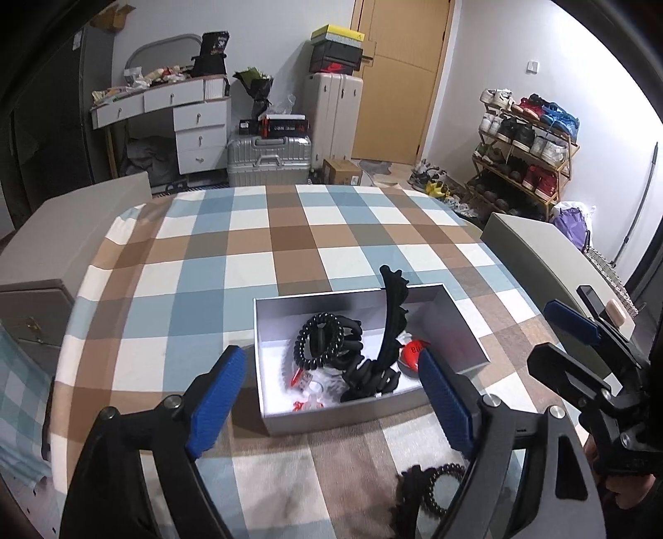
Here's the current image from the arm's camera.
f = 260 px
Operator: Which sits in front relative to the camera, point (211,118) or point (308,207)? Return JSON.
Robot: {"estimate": "point (308,207)"}
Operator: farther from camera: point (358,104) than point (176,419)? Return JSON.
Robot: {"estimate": true}
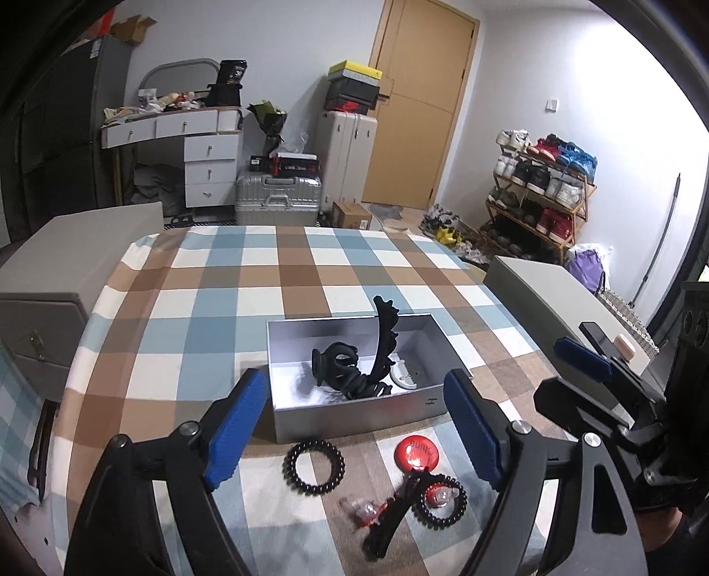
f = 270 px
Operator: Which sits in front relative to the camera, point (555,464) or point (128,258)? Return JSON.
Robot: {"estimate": "point (555,464)"}
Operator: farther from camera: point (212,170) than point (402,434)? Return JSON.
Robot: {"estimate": true}
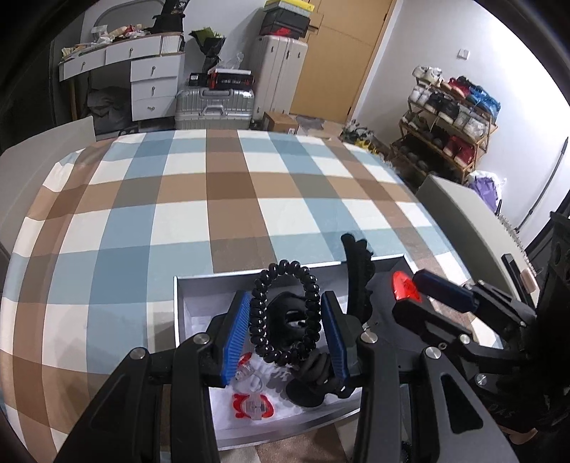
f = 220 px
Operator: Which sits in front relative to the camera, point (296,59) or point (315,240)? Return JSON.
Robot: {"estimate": "point (315,240)"}
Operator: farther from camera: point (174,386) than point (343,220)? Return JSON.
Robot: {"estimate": false}
